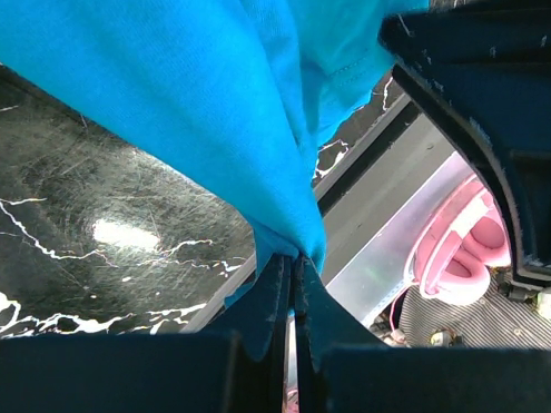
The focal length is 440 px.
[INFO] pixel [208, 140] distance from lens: 124 millimeters
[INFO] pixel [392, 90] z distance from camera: 244 millimeters
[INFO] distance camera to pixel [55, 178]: 139 millimeters
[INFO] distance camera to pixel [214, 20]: 112 millimeters
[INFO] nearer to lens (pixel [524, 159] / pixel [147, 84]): pixel [147, 84]
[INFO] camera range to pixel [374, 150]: 287 millimeters
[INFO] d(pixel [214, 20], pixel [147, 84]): 24 millimeters
